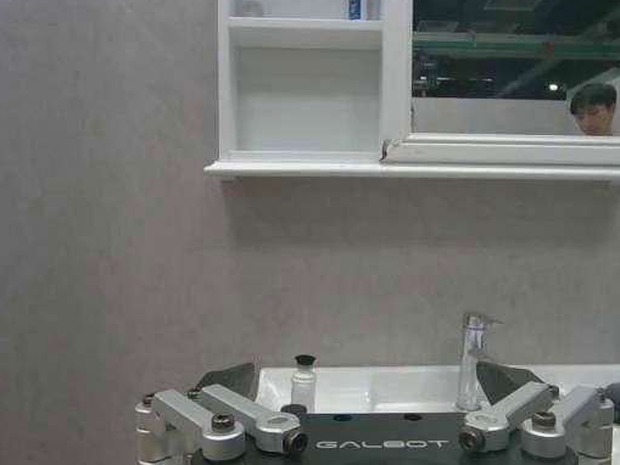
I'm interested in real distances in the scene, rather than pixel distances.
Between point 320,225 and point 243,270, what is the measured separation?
0.17 meters

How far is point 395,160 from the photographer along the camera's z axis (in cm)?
81.4

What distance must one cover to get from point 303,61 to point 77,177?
1.574ft

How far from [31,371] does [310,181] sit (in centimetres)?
65.7

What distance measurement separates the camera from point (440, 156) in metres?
0.81

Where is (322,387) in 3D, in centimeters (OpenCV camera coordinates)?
(2.3, 29.6, 89.9)

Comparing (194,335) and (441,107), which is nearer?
(441,107)

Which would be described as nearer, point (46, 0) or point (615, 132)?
point (615, 132)

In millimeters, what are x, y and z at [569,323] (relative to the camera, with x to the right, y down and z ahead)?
(527, 184, 930)

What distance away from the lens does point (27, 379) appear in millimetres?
950

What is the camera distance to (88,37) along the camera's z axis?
0.93 metres

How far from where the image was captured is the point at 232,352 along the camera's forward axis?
3.089ft

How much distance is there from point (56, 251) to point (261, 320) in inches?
16.17

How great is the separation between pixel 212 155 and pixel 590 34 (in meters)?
0.72

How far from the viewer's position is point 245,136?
0.93 metres

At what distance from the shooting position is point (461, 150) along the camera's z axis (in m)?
0.81

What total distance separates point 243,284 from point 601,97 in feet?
2.44

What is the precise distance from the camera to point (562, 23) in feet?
2.74

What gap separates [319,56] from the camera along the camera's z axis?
922mm

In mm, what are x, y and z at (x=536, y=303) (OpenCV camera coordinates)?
(456, 143, 929)
